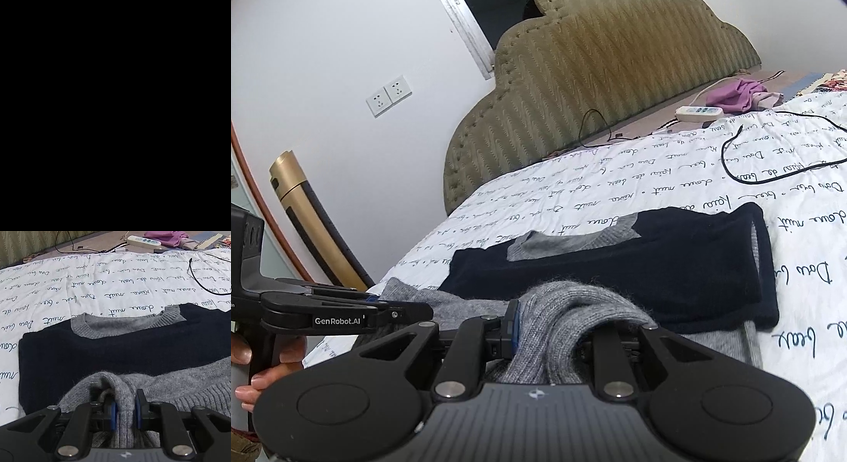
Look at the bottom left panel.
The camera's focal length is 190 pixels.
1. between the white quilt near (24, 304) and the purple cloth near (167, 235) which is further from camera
Between the white quilt near (24, 304) and the purple cloth near (167, 235), the greater distance from the camera belongs to the purple cloth.
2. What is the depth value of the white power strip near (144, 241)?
The white power strip near (144, 241) is at a depth of 33.8 in.
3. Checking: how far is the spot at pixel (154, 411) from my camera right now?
The z-distance from the camera to the spot at pixel (154, 411) is 4.0 in.
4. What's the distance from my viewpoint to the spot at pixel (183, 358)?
The distance between the camera and the spot at pixel (183, 358) comes out to 11.0 in.
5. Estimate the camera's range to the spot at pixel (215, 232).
The range from the camera to the spot at pixel (215, 232) is 51.8 in.
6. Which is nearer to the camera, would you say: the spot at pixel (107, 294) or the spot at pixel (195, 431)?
Measured from the camera, the closer of the spot at pixel (107, 294) and the spot at pixel (195, 431) is the spot at pixel (195, 431).
